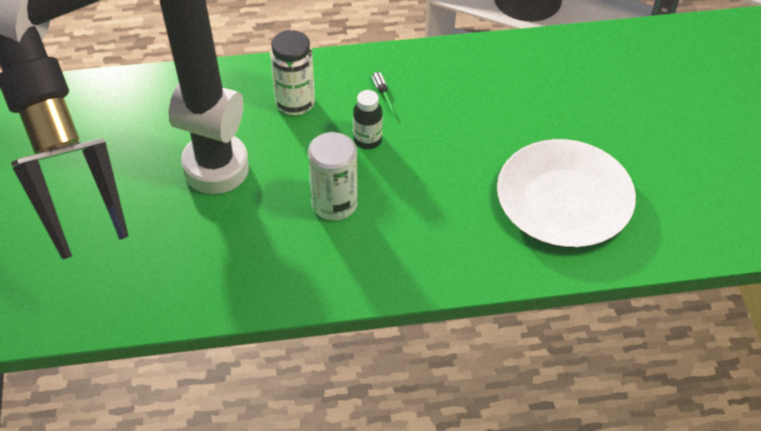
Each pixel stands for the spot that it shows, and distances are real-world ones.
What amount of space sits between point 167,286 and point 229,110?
0.26 m

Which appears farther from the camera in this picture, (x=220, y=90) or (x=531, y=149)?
(x=531, y=149)

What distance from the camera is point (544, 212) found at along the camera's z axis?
1587mm

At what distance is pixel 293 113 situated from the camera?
169.5cm

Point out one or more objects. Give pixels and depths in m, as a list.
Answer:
- bottle (367, 120): 1.613 m
- plate (566, 192): 1.609 m

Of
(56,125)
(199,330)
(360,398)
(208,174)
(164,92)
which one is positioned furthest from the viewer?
(360,398)

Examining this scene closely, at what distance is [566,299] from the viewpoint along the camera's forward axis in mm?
1512

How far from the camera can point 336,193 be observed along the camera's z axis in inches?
60.11

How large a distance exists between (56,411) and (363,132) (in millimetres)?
1053

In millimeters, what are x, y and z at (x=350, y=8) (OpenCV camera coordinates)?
(-83, -570, 3041)

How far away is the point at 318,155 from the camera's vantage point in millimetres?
1494

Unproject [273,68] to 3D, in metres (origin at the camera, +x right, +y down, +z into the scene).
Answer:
(-0.160, -0.218, 1.641)

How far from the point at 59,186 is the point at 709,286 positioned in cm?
94.3

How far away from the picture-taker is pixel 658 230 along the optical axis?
5.162 feet

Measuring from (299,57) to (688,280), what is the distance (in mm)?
637

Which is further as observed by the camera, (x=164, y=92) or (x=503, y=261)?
(x=164, y=92)

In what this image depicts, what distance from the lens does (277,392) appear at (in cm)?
231.0

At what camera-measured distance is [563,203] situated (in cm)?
159.7
